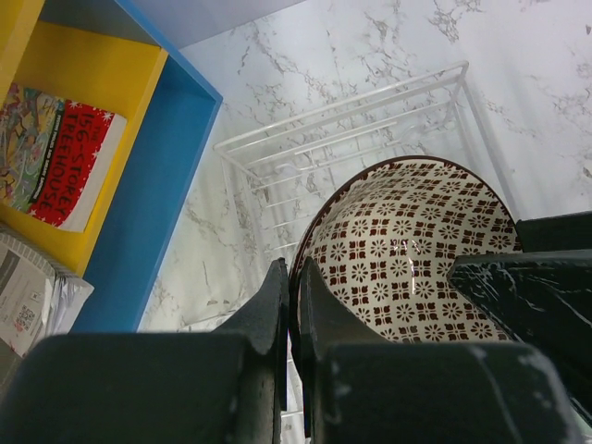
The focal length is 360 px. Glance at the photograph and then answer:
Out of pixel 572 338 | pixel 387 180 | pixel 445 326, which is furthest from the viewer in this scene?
pixel 445 326

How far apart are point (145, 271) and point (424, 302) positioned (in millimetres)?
426

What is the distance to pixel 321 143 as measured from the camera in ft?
1.587

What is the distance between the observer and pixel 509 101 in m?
0.434

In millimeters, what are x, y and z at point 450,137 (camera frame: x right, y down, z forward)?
(183, -106, 445)

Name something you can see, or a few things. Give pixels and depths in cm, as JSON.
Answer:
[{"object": "patterned bowl", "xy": [398, 260], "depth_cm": 19.6}]

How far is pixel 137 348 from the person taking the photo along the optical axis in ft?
0.110

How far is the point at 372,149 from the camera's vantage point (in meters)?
0.466

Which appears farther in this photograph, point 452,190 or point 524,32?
point 524,32

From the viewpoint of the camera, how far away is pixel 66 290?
0.353 meters

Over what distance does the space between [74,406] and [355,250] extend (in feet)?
0.540

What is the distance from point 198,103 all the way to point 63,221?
0.839 feet

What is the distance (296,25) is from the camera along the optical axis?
519 millimetres

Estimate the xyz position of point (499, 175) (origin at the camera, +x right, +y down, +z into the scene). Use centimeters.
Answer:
(23.3, -5.7, 42.5)

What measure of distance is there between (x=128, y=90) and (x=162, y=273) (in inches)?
9.80

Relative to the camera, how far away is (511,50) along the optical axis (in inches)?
17.39

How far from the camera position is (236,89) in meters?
0.528

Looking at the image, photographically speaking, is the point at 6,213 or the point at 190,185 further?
the point at 190,185
